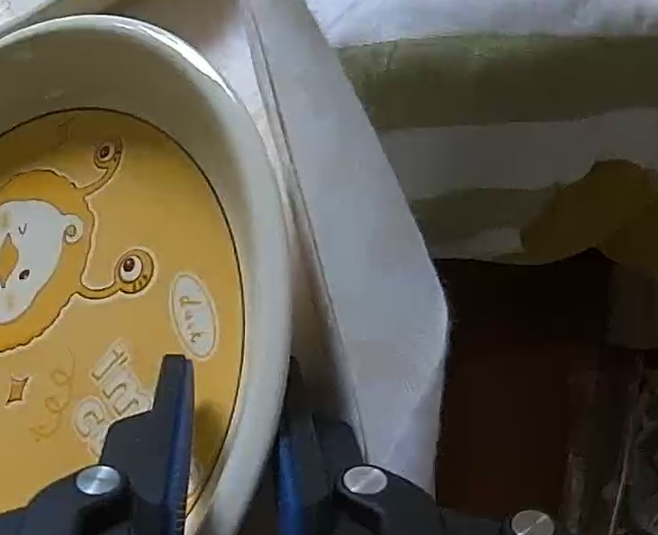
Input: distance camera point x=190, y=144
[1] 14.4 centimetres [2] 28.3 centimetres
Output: 1
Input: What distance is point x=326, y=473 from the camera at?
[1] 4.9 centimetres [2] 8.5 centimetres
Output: 2
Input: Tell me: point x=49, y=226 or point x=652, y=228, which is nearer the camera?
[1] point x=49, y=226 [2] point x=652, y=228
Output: 1
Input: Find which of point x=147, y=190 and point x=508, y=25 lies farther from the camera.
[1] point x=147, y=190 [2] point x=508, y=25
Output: 2
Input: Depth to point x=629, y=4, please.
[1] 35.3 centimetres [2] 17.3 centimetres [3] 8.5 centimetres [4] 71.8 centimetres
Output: 1
